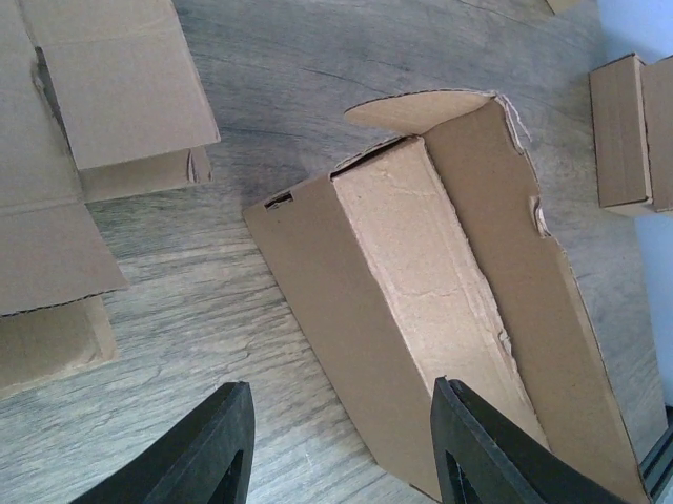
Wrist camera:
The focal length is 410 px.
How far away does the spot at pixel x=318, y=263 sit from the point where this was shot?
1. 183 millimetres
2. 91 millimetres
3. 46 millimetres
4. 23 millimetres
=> 1.
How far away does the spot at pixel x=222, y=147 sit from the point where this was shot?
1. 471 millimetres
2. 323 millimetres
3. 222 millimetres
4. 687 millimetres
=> 3.
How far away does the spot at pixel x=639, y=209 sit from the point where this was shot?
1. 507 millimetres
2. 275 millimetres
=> 1.
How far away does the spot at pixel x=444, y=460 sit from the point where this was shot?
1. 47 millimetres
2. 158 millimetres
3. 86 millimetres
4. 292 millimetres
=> 3.
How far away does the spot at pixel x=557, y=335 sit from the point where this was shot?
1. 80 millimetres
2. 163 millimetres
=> 2.
